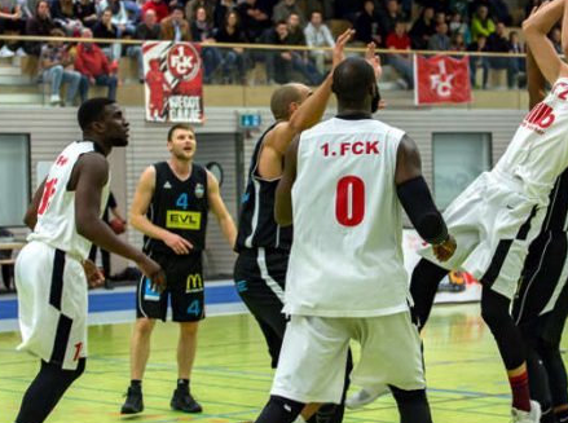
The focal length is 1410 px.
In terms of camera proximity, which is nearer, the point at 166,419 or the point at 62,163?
the point at 62,163

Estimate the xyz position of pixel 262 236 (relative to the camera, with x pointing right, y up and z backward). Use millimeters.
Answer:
(-128, -143, -8232)

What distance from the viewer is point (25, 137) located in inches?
870

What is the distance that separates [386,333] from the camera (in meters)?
5.97

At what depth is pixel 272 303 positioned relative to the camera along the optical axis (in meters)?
8.08

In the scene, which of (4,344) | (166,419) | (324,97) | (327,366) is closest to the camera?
(327,366)

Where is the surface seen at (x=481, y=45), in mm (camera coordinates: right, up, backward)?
(4125, 3452, -29124)

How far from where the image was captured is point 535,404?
7.38 metres

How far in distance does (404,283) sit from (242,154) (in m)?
17.6

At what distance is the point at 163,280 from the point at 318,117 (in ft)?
3.85

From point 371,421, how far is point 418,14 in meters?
22.2

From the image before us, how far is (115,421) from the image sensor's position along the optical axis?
10.1m

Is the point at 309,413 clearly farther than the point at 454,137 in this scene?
No

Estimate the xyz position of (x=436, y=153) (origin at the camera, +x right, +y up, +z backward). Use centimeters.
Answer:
(283, 108, -2596)

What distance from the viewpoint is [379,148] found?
5994mm

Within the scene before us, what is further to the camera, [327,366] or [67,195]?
[67,195]

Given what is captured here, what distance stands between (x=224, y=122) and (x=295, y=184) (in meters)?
17.4

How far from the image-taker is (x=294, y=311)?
604 cm

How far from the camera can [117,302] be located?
67.1 feet

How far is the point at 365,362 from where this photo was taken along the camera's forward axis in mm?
6020

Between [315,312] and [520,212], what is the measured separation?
1.83m

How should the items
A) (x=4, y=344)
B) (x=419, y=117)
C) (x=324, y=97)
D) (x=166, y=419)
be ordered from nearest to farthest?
1. (x=324, y=97)
2. (x=166, y=419)
3. (x=4, y=344)
4. (x=419, y=117)

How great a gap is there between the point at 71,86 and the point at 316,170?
16.3 meters
